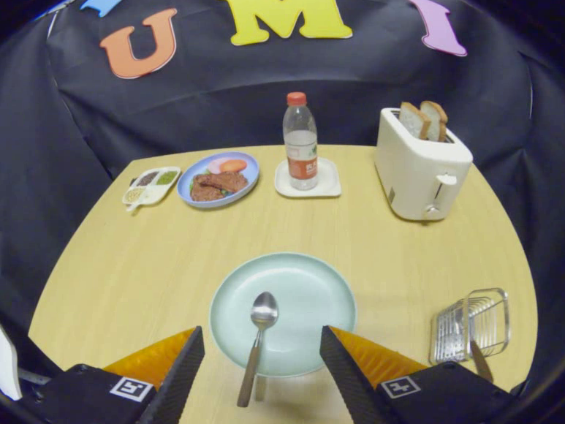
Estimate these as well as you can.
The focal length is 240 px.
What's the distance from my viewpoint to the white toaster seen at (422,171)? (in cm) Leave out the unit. 31.8
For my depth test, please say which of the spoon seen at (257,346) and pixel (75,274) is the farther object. pixel (75,274)
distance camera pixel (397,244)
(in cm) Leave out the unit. 37.3
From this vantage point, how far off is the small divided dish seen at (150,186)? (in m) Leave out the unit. 0.553
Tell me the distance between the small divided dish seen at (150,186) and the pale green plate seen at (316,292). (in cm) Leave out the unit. 50.8
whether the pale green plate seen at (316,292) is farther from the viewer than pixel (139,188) no
